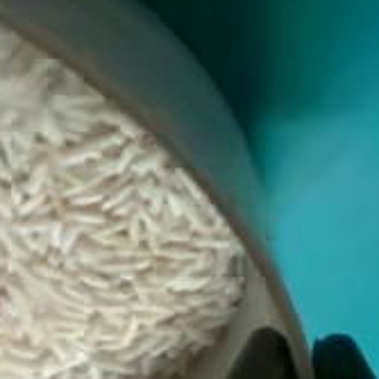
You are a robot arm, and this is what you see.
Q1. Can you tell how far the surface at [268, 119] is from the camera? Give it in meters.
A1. 0.120 meters.

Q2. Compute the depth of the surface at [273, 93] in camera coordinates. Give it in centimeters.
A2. 11.8 centimeters, roughly.

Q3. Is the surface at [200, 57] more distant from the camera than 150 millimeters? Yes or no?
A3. no

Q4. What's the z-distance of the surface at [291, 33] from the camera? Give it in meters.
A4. Around 0.112 meters.

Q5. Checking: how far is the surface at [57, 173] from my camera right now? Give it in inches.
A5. 4.8 inches from the camera.

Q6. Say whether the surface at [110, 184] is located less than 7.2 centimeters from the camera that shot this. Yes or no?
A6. no

